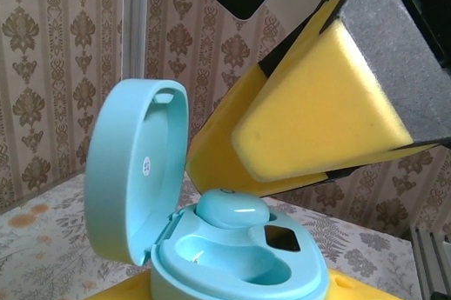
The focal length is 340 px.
Q1. If one person said the lid is left of the small pale-blue rounded plastic earbud seen at [225, 209] and another said the small pale-blue rounded plastic earbud seen at [225, 209] is left of the lid, which claim would be wrong, the first claim or the second claim?
A1. the second claim

Q2. Going straight to the small pale-blue rounded plastic earbud seen at [225, 209] from the lid, does the wrist move toward the image's right or left side?
A2. right

Q3. If an ultrasonic sensor beside the lens pinged both, which echo would return first: the lid or the small pale-blue rounded plastic earbud seen at [225, 209]?
A3. the lid

